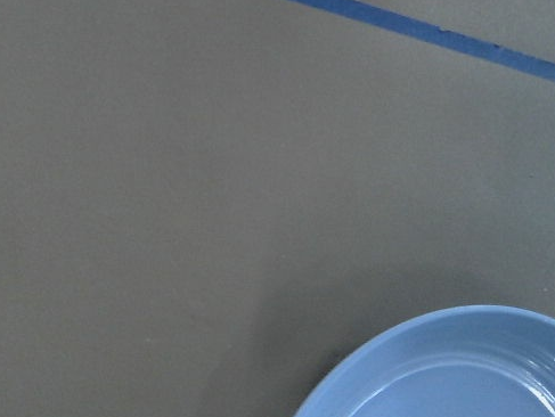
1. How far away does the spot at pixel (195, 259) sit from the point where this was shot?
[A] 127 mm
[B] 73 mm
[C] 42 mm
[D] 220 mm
D
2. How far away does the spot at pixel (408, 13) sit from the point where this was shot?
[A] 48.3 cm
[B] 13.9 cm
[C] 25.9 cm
C
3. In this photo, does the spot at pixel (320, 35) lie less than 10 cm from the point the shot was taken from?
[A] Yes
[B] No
B
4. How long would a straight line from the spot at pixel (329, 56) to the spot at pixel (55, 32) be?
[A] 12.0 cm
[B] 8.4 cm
A
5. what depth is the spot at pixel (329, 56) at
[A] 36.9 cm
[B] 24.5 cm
B
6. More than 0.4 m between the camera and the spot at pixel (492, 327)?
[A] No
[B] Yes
A
